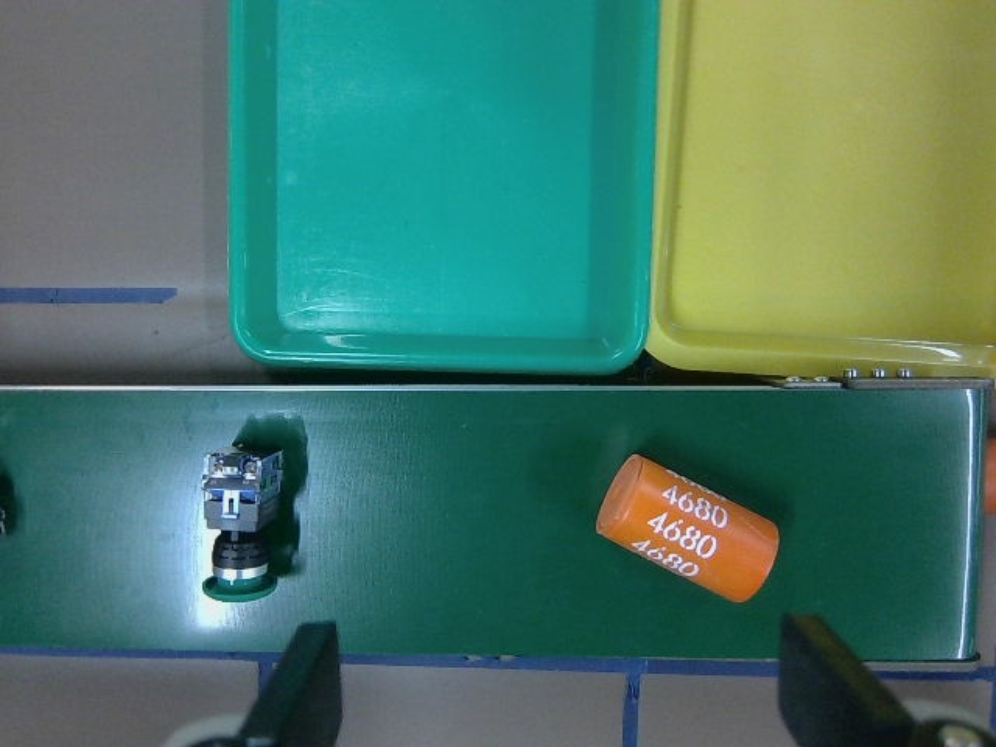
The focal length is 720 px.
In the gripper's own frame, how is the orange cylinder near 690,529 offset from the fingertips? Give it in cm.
It's 8.2 centimetres to the right, 4.3 centimetres down and 20.1 centimetres forward in the gripper's frame.
